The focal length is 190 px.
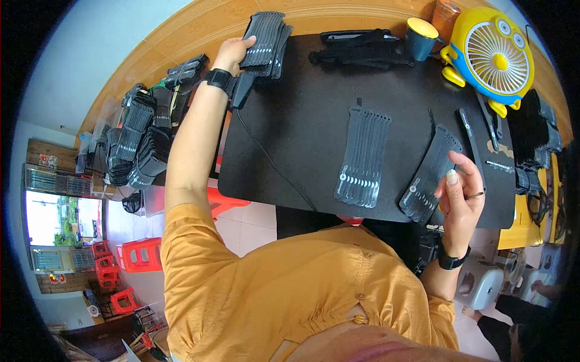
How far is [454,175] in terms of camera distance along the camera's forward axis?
0.17 metres

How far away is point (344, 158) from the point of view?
14.09 inches

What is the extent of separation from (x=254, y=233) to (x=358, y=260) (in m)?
1.00

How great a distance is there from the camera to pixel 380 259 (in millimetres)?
274

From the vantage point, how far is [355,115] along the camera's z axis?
1.150ft

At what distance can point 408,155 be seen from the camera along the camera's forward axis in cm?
31.4

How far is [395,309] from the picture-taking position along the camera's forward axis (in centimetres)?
18.5

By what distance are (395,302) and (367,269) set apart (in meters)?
0.08

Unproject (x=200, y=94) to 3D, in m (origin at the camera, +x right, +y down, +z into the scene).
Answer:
(-0.159, -0.156, 0.258)

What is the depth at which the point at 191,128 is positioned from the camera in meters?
0.26

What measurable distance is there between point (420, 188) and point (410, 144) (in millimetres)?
91

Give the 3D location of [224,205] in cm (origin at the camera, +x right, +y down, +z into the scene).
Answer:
(-43.5, 12.1, 110.8)

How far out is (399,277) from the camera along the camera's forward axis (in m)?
0.24

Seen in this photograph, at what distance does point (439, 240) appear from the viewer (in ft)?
0.80

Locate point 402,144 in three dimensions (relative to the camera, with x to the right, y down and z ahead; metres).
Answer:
(0.216, -0.084, 0.320)
